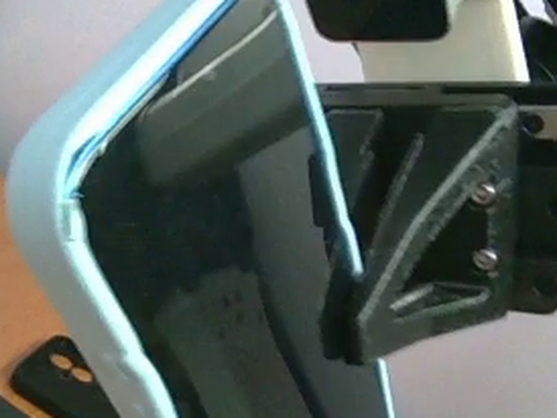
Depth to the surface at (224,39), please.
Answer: 14.0 centimetres
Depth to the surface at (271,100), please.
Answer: 15.6 centimetres
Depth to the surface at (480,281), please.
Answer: 23.6 centimetres
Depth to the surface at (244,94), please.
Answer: 14.7 centimetres
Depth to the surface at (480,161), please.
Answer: 21.8 centimetres
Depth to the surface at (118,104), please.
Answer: 11.8 centimetres
